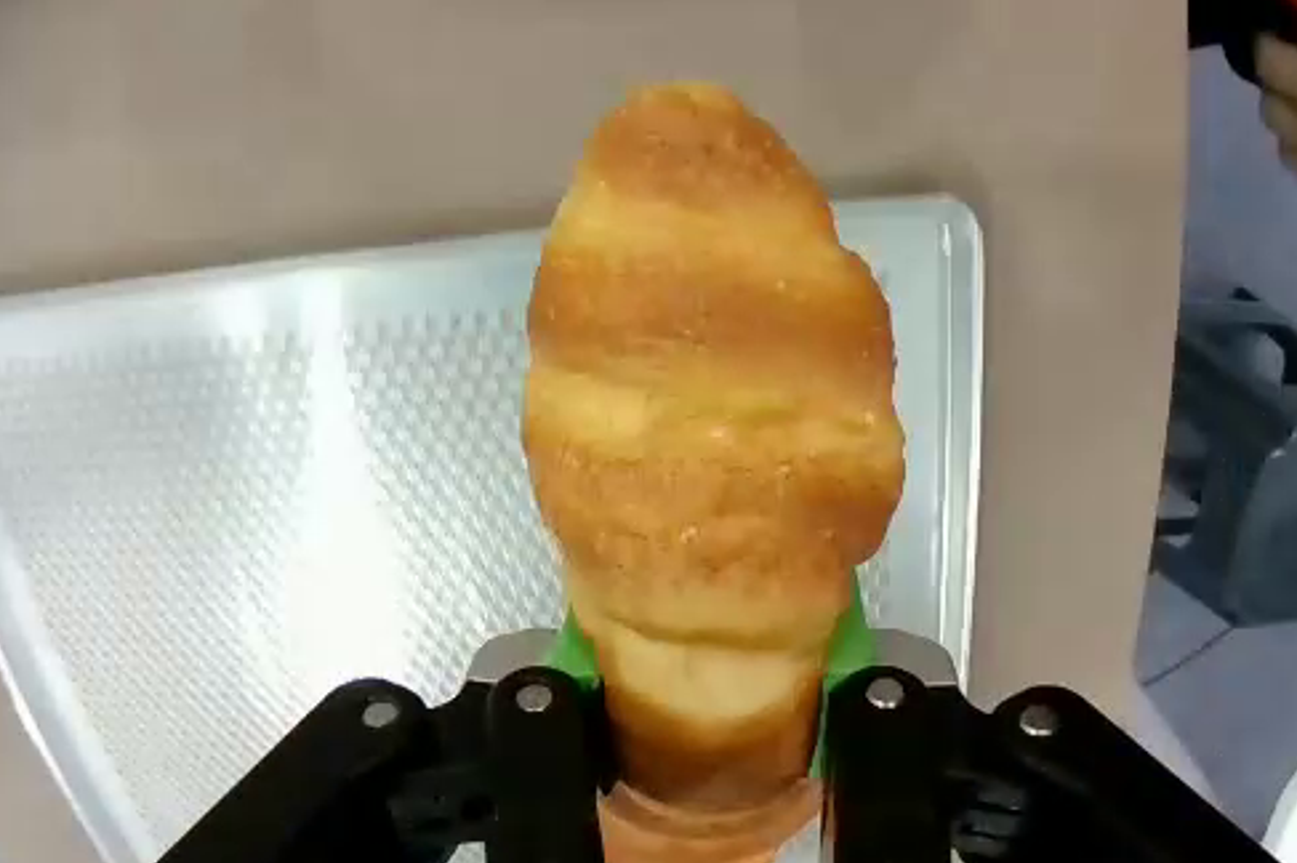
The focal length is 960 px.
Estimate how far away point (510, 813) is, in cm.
8.1
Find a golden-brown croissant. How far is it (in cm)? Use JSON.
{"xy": [712, 422], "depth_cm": 10.3}
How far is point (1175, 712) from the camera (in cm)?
153.2
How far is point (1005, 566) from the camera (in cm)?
35.0
